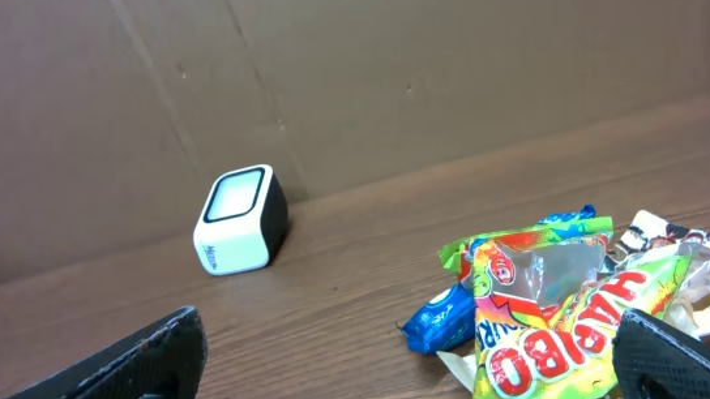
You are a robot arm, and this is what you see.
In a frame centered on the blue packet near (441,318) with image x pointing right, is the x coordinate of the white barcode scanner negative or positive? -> negative
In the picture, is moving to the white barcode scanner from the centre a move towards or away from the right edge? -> away from
